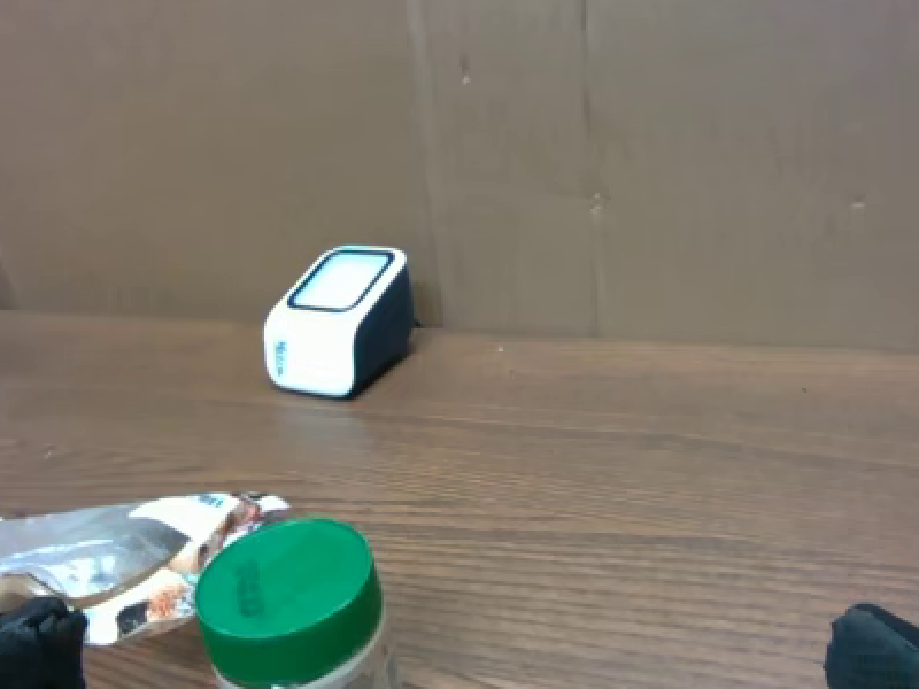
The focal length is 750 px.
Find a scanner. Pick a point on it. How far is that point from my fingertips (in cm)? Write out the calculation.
Where the fingertips would meet: pixel (472, 640), depth ≈ 9.5 cm
Scanner: pixel (338, 320), depth ≈ 58.0 cm
Ahead = object depth - fingertip depth = 58.0 - 9.5 = 48.5 cm
Right of the fingertips ≈ -10.4 cm
Down from the fingertips ≈ -7.1 cm
Total distance = sqrt(ahead^2 + right^2 + down^2) = sqrt(48.5^2 + (-10.4)^2 + (-7.1)^2) = 50.1 cm
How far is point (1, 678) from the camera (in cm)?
7.9
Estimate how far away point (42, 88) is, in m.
0.799
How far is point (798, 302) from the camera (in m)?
0.579
